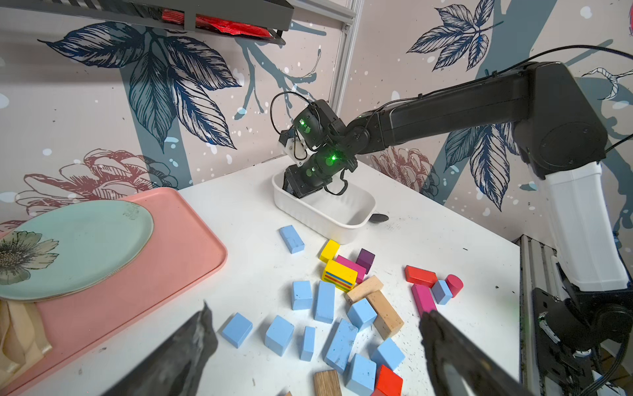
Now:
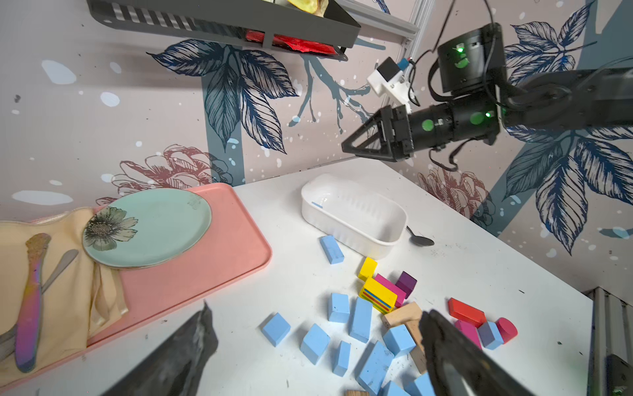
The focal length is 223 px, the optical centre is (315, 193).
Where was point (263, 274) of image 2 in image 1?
[219, 276]
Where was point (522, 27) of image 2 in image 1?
[444, 10]
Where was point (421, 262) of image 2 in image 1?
[379, 237]
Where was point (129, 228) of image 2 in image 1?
[46, 252]
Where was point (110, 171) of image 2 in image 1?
[11, 188]
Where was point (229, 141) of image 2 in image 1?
[167, 140]
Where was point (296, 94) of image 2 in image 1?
[238, 84]
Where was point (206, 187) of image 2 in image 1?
[146, 194]
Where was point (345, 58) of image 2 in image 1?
[283, 42]
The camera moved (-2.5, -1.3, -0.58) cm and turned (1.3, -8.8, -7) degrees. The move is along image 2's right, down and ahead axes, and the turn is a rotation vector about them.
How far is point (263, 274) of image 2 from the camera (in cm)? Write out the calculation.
Match in image 1: (219, 276)
Lens distortion: small
Without the rotation = (219, 276) rotated by (-1.3, 8.8, 7) degrees = (248, 267)
Parallax in x = 248 - 263 = -15 px
Pixels from centre = 248 - 315 = -67 px
Depth = (focal length · move right - pixels from centre · move ahead) / parallax = (223 · (-2.5) - (-67) · (-0.58)) / (-15) = (-557.5 - 38.86) / (-15) = -596.36 / (-15) = 39.8 cm
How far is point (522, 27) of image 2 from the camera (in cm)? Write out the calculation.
Match in image 1: (444, 10)
Lens distortion: small, but non-square pixels can throw off triangulation
Depth by eye ≈ 55.1 cm
